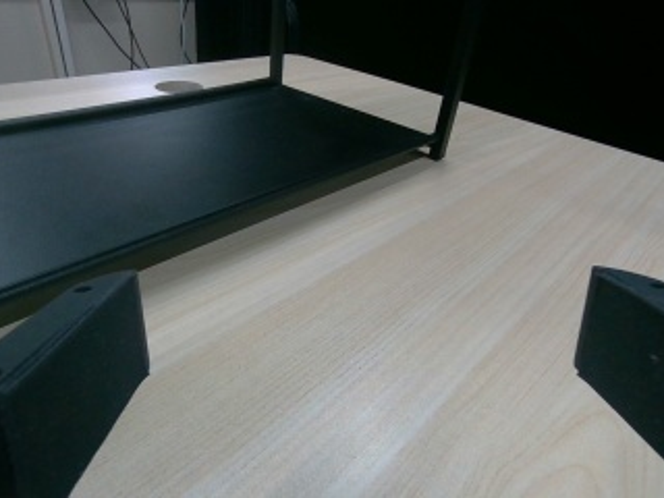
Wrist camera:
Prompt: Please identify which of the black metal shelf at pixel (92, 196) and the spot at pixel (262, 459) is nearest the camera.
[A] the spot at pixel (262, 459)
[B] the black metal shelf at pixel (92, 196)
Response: A

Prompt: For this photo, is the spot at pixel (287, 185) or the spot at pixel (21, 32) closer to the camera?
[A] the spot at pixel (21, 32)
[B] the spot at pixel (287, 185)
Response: B

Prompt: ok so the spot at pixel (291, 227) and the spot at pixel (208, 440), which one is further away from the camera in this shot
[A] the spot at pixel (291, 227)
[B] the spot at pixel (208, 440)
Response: A

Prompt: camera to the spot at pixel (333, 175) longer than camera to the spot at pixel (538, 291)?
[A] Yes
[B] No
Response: A

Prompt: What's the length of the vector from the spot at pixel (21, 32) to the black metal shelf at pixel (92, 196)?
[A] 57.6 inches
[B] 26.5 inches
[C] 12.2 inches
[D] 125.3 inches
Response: A

